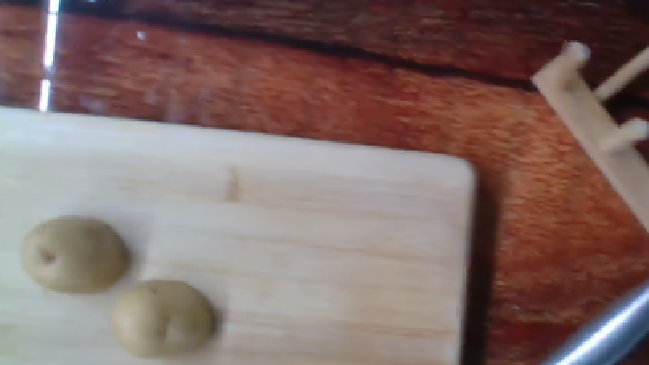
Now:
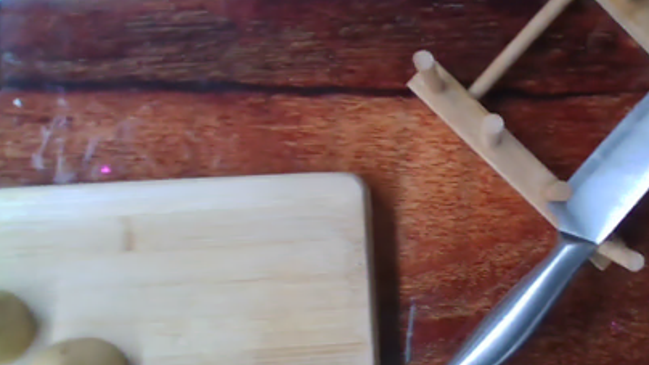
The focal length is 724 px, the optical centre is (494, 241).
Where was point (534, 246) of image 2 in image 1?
[634, 263]
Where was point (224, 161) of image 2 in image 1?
[336, 127]
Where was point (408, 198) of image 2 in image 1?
[514, 193]
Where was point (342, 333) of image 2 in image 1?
[429, 319]
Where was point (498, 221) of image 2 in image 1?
[602, 231]
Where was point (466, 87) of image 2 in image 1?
[592, 89]
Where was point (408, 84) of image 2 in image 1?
[533, 77]
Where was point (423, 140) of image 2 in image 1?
[538, 136]
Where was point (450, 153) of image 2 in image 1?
[563, 154]
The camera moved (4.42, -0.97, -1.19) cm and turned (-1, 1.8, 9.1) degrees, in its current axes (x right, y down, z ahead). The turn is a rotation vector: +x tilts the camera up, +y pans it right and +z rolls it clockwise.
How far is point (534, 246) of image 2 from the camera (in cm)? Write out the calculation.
Same point in image 1: (634, 263)
Lens distortion: small
Without the rotation = (634, 263) rotated by (1, -1.8, -9.1) degrees = (611, 230)
Disparity in x = 611 - 534 = 77 px
Pixels from centre = 611 - 494 = 117 px
Depth = (focal length * move right - pixels from centre * move ahead) / disparity = (724 * 4.42 - 117 * (-1.19)) / 77 = (3200.08 - (-139.23)) / 77 = 3339.31 / 77 = 43.4 cm
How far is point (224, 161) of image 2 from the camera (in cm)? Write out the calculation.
Same point in image 1: (336, 127)
Lens distortion: small
Without the rotation = (336, 127) rotated by (1, -1.8, -9.1) degrees = (294, 142)
Disparity in x = 294 - 224 = 70 px
Pixels from centre = 294 - 494 = -200 px
Depth = (focal length * move right - pixels from centre * move ahead) / disparity = (724 * 4.42 - (-200) * (-1.19)) / 70 = (3200.08 - 238) / 70 = 2962.08 / 70 = 42.3 cm
